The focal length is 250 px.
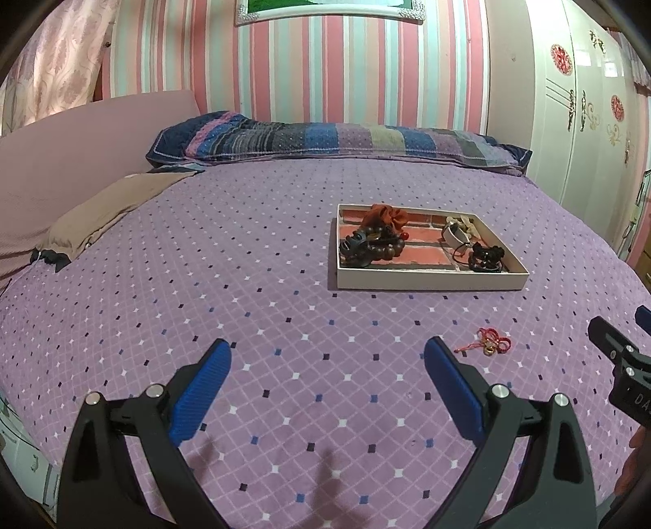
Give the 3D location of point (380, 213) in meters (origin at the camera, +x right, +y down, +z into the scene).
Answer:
(0.102, -0.100, 0.454)

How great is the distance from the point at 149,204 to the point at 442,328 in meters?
0.912

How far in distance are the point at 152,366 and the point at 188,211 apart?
50.9 cm

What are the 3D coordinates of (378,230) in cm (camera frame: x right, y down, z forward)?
(9.7, -6.9, 45.7)

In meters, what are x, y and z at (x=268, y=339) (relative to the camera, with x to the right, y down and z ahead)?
(-0.066, 0.082, 0.273)

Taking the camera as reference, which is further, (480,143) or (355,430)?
(480,143)

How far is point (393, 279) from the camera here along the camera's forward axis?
33.4cm

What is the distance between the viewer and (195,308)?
1.010 ft

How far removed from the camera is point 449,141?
3.584ft

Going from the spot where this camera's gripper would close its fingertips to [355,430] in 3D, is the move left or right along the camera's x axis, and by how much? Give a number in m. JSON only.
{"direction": "right", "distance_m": 0.026}

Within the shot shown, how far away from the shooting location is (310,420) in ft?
0.647

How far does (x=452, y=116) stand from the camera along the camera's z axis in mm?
1433

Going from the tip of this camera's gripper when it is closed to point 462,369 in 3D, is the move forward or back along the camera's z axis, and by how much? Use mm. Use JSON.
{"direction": "back", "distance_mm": 52}

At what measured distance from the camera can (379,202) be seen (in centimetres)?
61.3

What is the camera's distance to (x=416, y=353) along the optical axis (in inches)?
9.95

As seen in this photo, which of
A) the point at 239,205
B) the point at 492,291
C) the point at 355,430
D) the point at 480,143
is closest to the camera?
the point at 355,430

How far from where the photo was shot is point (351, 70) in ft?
4.385

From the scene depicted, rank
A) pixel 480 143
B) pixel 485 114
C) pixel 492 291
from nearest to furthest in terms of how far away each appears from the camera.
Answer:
pixel 492 291
pixel 480 143
pixel 485 114

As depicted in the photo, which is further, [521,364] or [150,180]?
[150,180]

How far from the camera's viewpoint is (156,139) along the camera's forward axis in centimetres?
109.7

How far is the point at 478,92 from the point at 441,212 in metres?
1.654

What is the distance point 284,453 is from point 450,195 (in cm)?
76.6

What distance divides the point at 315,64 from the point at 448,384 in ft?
6.302

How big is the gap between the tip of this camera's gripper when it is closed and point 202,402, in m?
0.073

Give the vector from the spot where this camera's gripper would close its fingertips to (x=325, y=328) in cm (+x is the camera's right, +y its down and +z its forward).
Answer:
(0.0, 3.8, 15.9)

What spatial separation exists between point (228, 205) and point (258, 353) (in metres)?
0.504

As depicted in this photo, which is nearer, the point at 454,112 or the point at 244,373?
the point at 244,373
